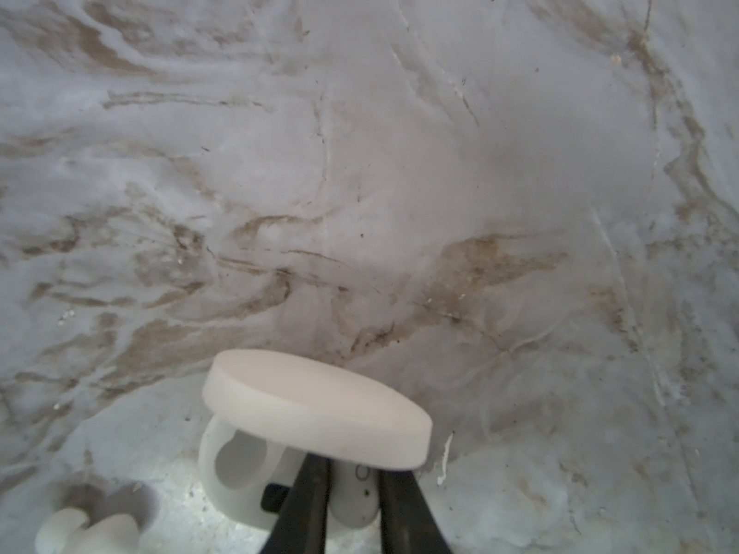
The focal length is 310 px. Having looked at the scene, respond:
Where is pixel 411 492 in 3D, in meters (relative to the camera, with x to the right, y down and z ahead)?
(0.009, 0.045, 0.071)

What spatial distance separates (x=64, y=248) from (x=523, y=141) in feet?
0.591

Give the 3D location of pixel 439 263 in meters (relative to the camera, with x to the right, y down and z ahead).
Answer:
(0.028, -0.005, 0.127)

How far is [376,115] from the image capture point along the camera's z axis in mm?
124

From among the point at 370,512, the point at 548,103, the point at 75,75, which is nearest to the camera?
the point at 370,512

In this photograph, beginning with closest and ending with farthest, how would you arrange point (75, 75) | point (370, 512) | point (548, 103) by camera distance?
1. point (370, 512)
2. point (75, 75)
3. point (548, 103)

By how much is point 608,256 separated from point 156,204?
0.186m

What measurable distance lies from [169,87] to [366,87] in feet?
0.242

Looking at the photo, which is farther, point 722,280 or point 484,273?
point 722,280

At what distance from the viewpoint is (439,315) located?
0.126 meters

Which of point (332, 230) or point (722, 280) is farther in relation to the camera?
point (722, 280)

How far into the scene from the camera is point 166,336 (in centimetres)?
10.6

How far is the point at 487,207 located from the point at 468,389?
70 millimetres

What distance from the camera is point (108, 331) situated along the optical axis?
0.103 meters

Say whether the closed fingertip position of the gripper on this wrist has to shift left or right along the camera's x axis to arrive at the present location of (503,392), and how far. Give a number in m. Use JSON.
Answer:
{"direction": "right", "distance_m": 0.060}

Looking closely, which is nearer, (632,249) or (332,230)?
(332,230)

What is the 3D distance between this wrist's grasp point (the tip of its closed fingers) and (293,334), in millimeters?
42

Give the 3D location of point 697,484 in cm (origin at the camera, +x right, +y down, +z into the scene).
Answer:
(14.6, 8.7, 14.7)

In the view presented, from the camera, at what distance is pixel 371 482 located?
0.273 feet

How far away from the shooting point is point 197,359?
108 millimetres

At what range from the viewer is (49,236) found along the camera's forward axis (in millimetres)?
100

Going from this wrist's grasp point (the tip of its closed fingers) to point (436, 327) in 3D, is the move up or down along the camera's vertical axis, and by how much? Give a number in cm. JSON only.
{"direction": "up", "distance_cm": 3.1}

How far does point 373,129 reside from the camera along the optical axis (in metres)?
0.124

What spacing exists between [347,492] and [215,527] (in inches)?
2.40

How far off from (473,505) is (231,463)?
0.095 metres

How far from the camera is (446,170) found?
12.9 centimetres

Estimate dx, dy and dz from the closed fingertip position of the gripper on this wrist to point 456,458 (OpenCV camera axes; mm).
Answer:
(40, 18, 31)
